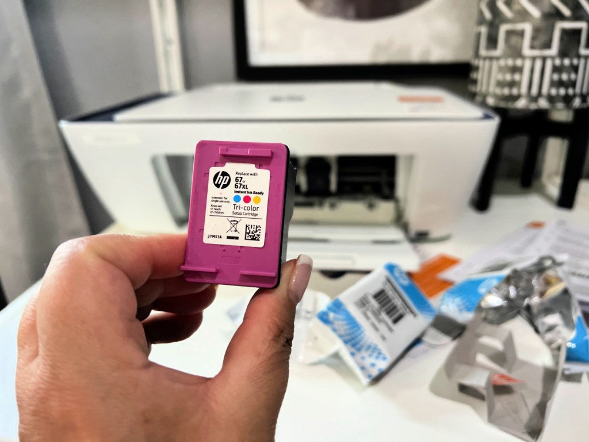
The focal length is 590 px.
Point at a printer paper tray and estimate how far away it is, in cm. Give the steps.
Location: (355, 254)
Edges: (287, 252), (419, 259)
Span in the image = √((419 − 287)² + (259 − 252)²) = 132 px
Actual span ≈ 12.6 cm
Distance from the camera = focal length × actual span ÷ span in the image = 590 × 12.6 ÷ 132 = 56.3 cm
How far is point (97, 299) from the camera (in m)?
0.327
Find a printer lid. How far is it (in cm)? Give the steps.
Location: (303, 102)
Edges: (115, 117), (480, 108)
Span in the image = √((480 − 115)² + (117 − 108)²) = 365 px
Actual span ≈ 36.1 cm
Distance from the camera = focal length × actual span ÷ span in the image = 590 × 36.1 ÷ 365 = 58.4 cm
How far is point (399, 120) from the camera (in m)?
0.529
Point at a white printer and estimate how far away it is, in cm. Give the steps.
Location: (331, 153)
Edges: (69, 144), (481, 168)
Span in the image = √((481 − 69)² + (168 − 144)²) = 413 px
Actual span ≈ 40.1 cm
Distance from the camera = focal length × actual span ÷ span in the image = 590 × 40.1 ÷ 413 = 57.3 cm
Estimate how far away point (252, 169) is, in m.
0.351
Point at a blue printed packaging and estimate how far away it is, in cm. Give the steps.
Location: (378, 320)
Edges: (347, 364), (408, 277)
Span in the image = √((408 − 347)² + (364 − 277)²) = 106 px
Actual span ≈ 8.1 cm
Distance from the camera = focal length × actual span ÷ span in the image = 590 × 8.1 ÷ 106 = 45.1 cm
